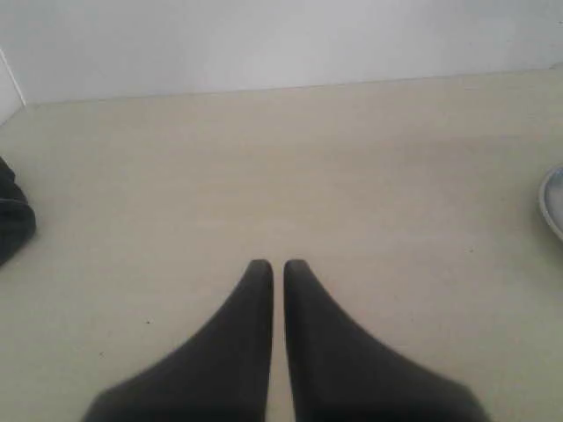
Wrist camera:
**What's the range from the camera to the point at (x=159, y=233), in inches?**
15.1 inches.

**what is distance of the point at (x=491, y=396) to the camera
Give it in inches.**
9.6 inches.

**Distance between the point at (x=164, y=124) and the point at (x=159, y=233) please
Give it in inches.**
8.3 inches.

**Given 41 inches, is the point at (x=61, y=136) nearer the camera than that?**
Yes.

